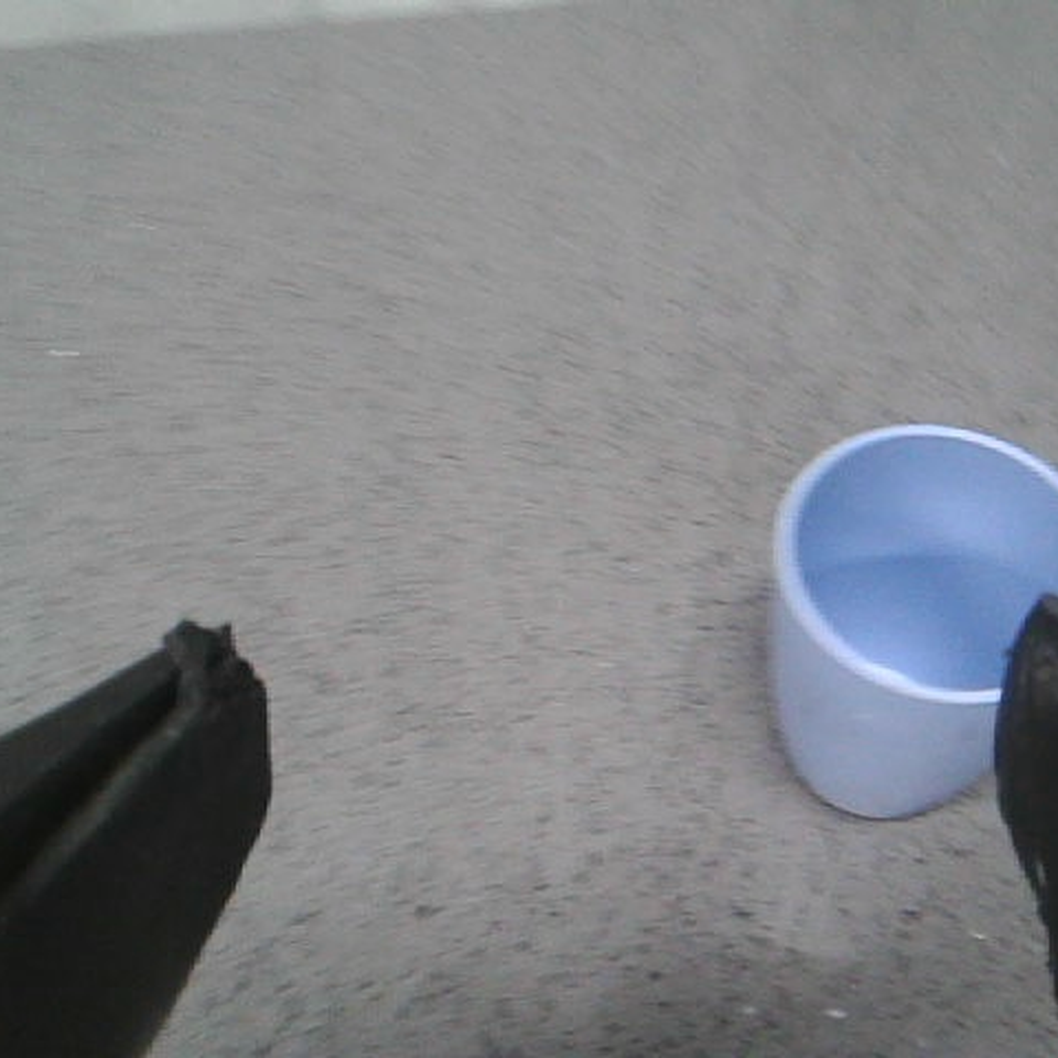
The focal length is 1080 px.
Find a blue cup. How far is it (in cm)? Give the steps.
Pixel: (922, 538)
Edges: (785, 744), (1037, 459)
Size in pixels = sqrt((1037 - 785)**2 + (744 - 459)**2) = 380 px
Actual size ~ 10.6 cm
Distance = focal length * actual size / size in pixels = 1080 * 10.6 / 380 = 30.1 cm
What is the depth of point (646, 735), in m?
0.340
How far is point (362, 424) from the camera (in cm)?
42.0
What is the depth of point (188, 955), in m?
0.086
